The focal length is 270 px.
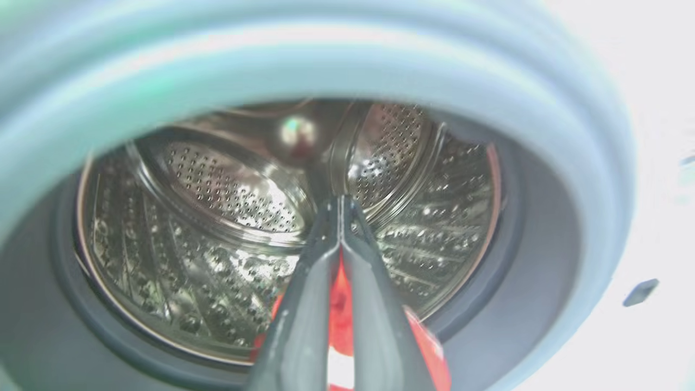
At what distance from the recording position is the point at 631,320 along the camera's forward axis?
0.175 meters

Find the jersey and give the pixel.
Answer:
[341,306]

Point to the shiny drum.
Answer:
[217,190]

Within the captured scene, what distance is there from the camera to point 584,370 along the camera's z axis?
20.7 centimetres

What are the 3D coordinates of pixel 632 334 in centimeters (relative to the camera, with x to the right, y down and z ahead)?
(21.0, 10.7, 18.4)

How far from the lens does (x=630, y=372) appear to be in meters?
0.201

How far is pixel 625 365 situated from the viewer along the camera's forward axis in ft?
0.663

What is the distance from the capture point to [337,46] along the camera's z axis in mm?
66

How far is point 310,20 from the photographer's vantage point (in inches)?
2.51

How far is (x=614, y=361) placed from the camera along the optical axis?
0.202 meters

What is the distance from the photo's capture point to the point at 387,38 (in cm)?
6.7
